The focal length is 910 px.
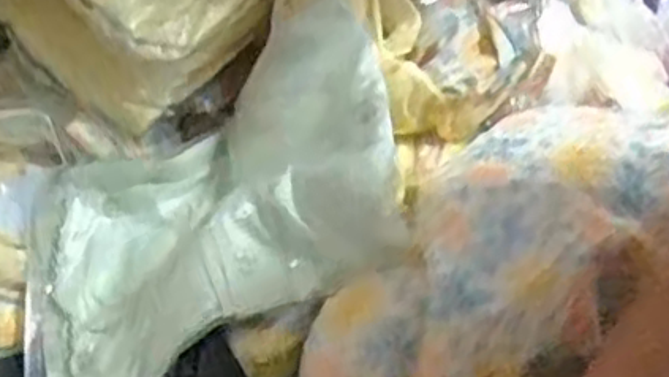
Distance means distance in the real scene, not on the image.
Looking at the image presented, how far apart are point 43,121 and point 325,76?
224mm

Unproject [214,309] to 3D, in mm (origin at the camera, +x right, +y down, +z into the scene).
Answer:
(-67, 67, 501)

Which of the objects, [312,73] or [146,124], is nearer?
[312,73]

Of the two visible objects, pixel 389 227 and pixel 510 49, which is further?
pixel 510 49

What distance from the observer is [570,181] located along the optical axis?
49.6cm

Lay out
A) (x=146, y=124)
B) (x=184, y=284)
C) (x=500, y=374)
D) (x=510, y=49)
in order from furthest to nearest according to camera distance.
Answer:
(x=146, y=124) > (x=510, y=49) > (x=184, y=284) > (x=500, y=374)

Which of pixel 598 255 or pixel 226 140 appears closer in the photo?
pixel 598 255

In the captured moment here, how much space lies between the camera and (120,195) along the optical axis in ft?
2.120

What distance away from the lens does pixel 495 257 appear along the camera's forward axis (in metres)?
0.472

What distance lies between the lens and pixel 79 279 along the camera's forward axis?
0.610 metres

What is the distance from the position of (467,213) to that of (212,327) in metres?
0.152

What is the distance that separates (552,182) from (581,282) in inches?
2.18

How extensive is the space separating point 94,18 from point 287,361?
283 mm

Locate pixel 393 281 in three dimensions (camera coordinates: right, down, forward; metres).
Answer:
(0.031, 0.049, 0.479)

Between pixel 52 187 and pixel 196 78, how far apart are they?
13.4cm

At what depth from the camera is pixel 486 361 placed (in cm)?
46.9

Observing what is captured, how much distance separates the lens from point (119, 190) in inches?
25.53

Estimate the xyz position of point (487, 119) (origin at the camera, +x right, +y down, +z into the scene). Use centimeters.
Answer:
(10.3, -4.6, 62.0)

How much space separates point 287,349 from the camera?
1.652 ft

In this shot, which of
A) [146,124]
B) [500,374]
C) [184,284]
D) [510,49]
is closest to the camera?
[500,374]

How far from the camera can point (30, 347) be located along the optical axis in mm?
589

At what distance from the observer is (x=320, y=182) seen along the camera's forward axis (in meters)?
0.504

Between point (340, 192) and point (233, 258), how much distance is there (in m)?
0.073
